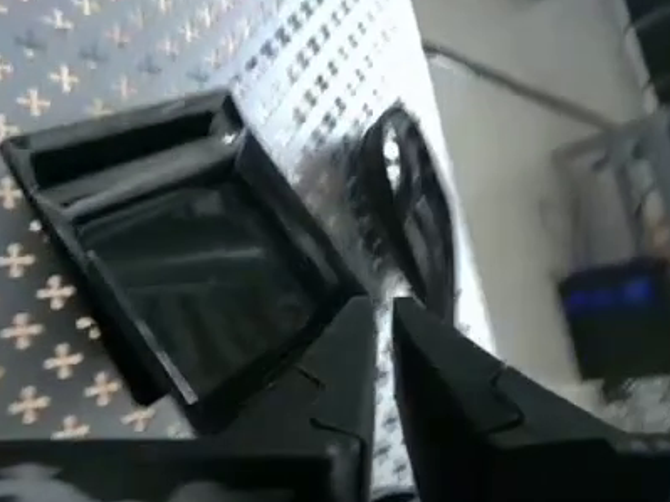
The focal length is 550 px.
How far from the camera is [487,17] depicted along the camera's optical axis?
8.281 ft

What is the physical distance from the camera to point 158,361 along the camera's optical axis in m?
0.11

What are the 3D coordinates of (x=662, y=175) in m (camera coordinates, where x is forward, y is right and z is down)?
(2.451, 1.502, -0.347)

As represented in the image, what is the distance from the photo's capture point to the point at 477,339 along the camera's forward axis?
0.24 m

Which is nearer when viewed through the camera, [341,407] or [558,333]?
[341,407]

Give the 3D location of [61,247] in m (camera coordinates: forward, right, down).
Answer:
(0.122, -0.062, -0.001)

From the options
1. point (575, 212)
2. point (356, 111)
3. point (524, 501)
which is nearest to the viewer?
point (524, 501)

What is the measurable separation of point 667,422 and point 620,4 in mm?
2847

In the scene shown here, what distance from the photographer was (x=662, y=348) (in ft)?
7.10

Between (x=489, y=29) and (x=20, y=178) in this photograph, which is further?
(x=489, y=29)

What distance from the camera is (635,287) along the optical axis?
220.8 centimetres

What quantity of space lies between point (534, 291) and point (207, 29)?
228.1 centimetres

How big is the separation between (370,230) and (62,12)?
12.1 centimetres

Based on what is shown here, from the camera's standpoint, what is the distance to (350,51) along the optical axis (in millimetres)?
226

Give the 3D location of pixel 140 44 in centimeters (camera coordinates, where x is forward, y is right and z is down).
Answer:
(15.9, -5.7, -6.1)

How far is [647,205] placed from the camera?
8.519 ft

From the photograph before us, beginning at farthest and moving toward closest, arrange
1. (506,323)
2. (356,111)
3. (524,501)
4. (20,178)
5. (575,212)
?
1. (575,212)
2. (506,323)
3. (356,111)
4. (20,178)
5. (524,501)

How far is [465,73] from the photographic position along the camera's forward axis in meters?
2.30

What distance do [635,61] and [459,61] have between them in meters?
2.26

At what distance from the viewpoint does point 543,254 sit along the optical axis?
7.843ft

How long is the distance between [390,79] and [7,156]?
0.553ft

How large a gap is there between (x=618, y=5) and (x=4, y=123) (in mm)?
4552

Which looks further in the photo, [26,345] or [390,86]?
[390,86]
